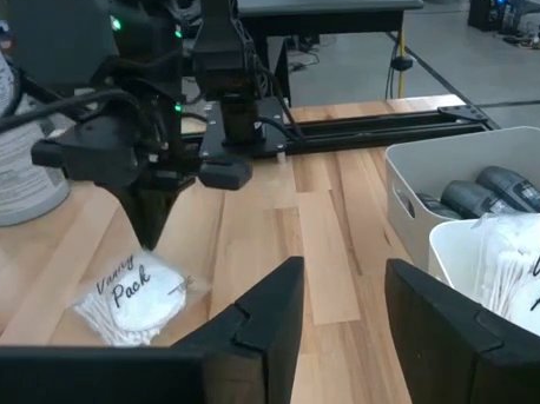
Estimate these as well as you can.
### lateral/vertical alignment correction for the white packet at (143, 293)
Roughly 16.4 cm left and 13.4 cm down.

